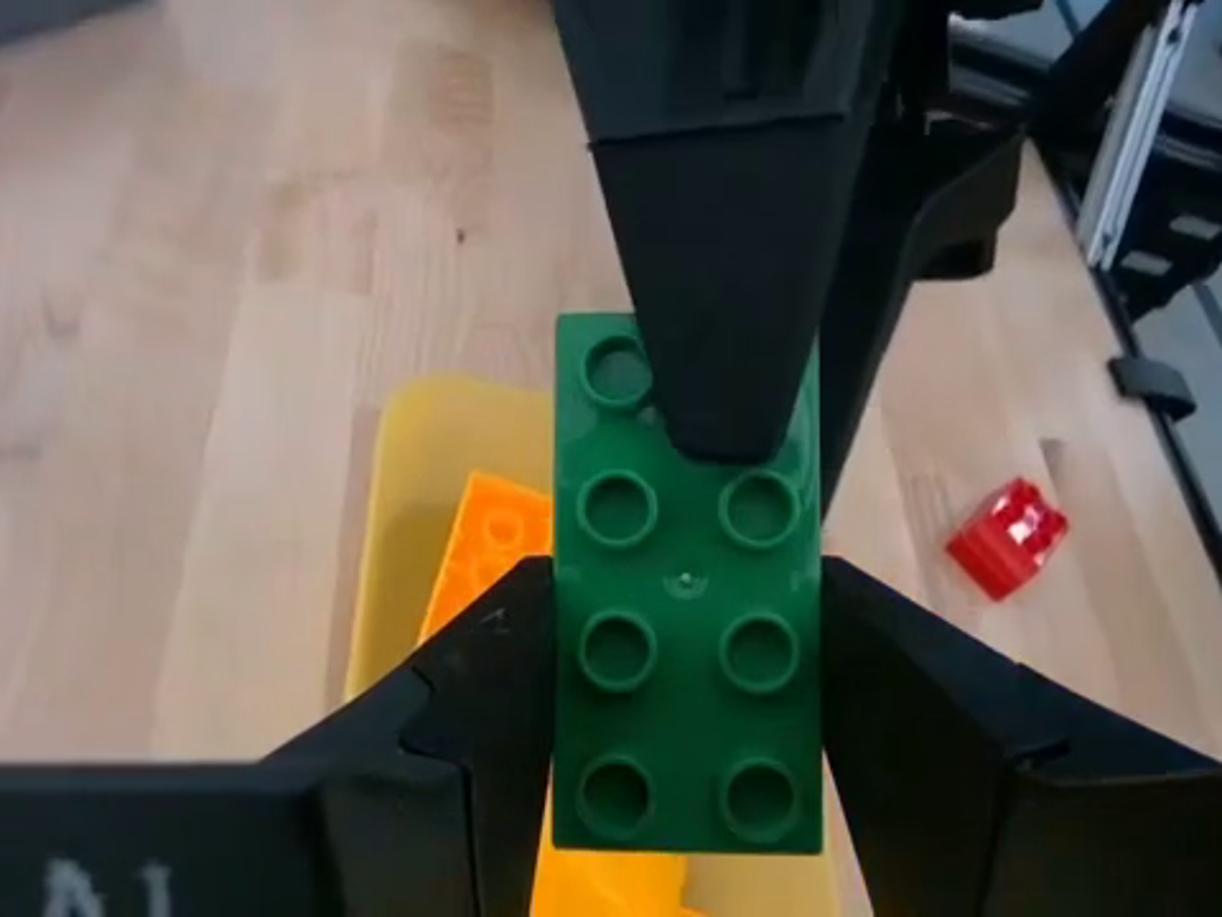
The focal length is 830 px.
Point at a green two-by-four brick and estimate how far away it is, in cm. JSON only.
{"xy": [691, 612], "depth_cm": 9.4}
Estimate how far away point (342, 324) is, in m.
0.308
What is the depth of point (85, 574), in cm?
23.9
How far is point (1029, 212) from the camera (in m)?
0.508
